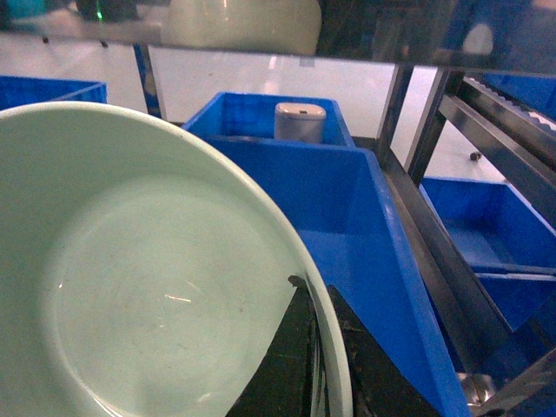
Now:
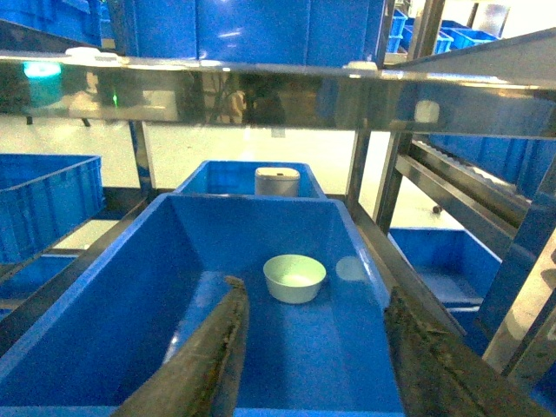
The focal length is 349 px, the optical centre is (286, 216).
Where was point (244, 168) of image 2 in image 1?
[263, 102]
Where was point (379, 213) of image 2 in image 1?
[413, 161]
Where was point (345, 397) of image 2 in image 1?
hidden
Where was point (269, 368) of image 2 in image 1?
hidden
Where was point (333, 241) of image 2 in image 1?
[358, 199]
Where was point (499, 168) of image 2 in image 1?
out of view
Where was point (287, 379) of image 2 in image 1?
hidden
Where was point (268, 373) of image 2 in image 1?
hidden
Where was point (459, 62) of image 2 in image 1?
out of view
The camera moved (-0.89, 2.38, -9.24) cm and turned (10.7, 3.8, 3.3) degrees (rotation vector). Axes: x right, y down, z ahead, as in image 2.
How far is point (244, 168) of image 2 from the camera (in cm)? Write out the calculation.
Match in image 1: (263, 102)
Lens distortion: small
Corrected for the turn = (263, 102) rotated by (-10.7, -3.8, -3.3) degrees = (237, 172)
Shift in x = 237 - 244 = -7 px, too small to triangulate
Depth ~ 108.6 cm
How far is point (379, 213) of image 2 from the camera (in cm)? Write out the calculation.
Match in image 1: (413, 161)
Lens distortion: small
Corrected for the turn = (413, 161) rotated by (-10.7, -3.8, -3.3) degrees = (384, 221)
Shift in y = 221 - 213 = 8 px, too small to triangulate
Depth ~ 110.8 cm
